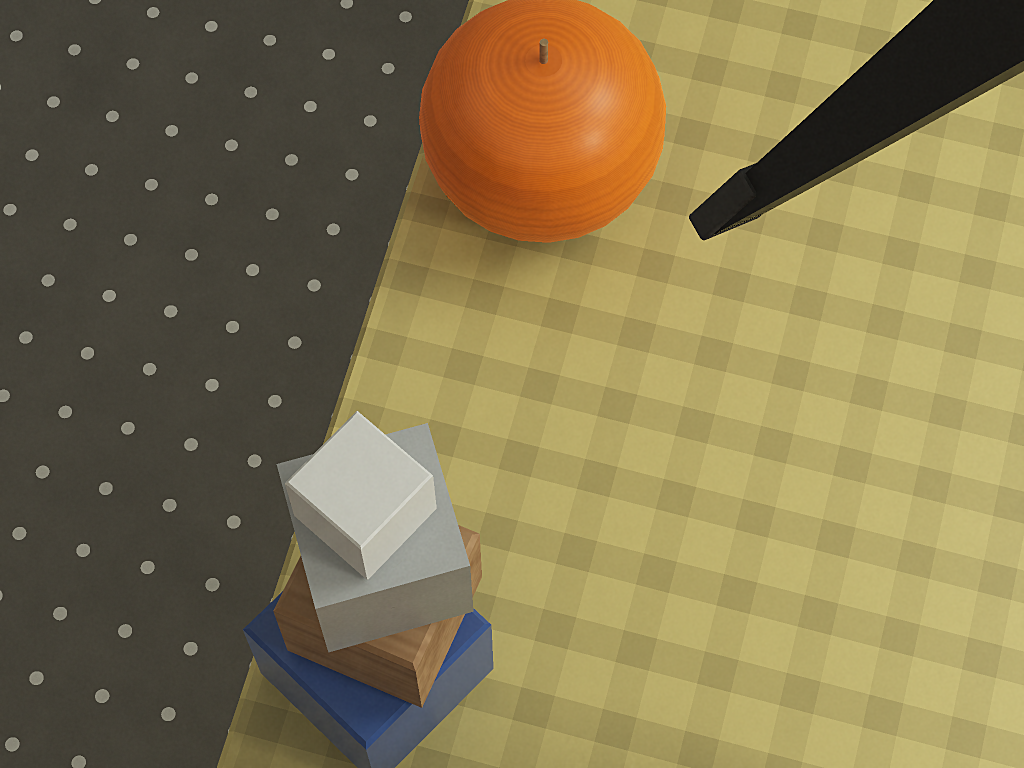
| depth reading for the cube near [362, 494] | 51.2 centimeters |
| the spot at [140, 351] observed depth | 157.7 centimeters |
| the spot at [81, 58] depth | 166.9 centimeters |
